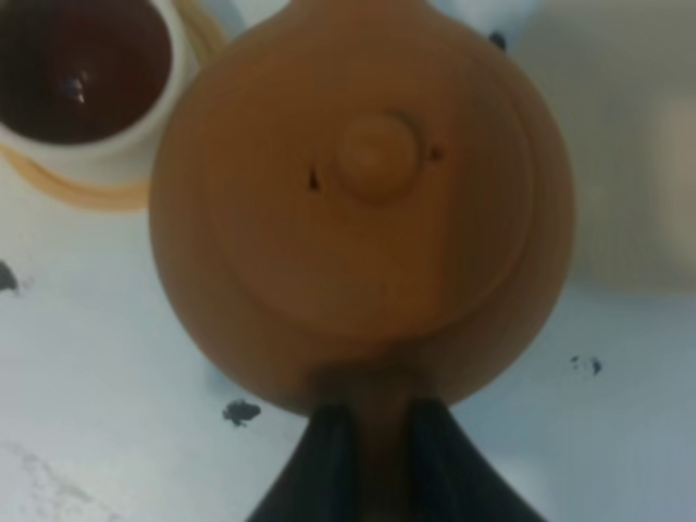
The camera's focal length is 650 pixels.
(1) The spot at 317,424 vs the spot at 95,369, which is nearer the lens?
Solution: the spot at 317,424
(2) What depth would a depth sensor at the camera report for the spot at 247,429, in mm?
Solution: 185 mm
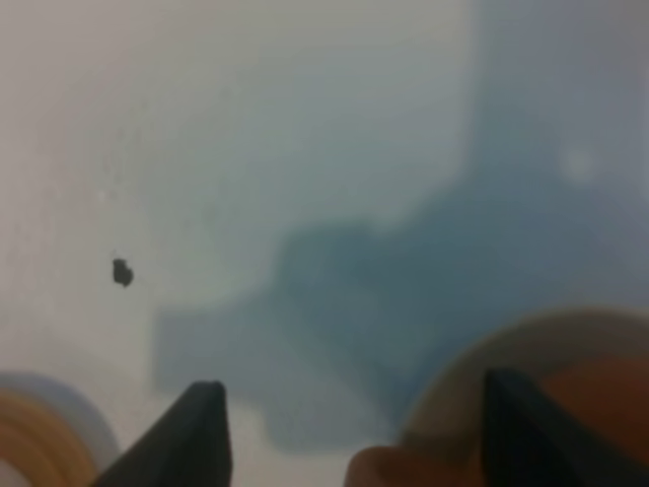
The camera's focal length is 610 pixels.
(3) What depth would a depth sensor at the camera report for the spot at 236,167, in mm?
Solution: 169 mm
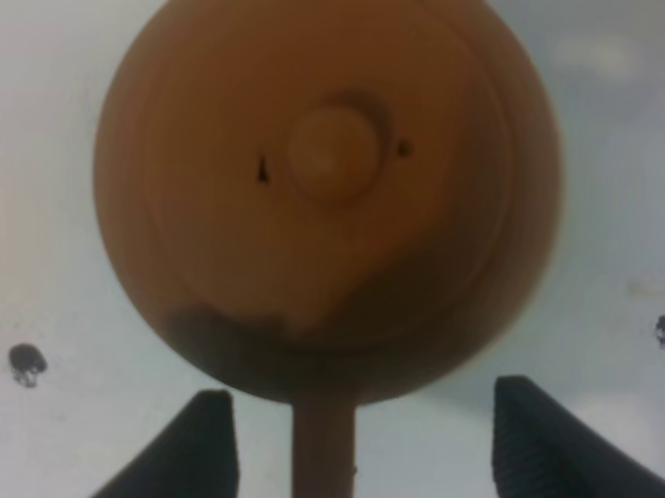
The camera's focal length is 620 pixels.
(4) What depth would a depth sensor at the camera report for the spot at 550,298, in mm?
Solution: 162 mm
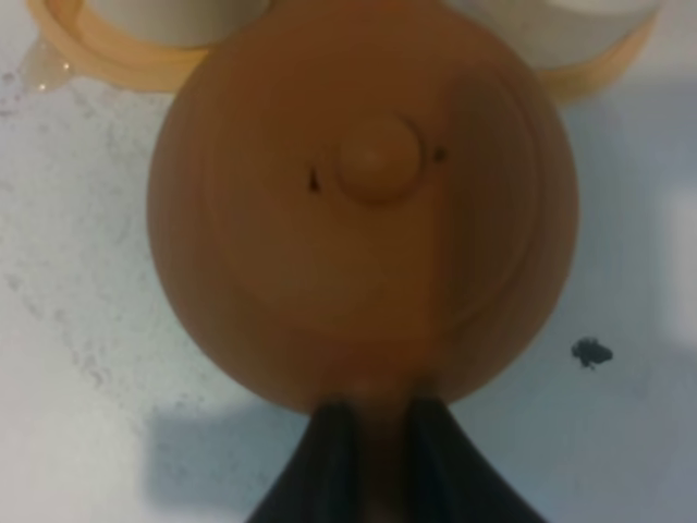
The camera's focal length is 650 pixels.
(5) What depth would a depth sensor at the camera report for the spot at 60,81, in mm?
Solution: 164 mm
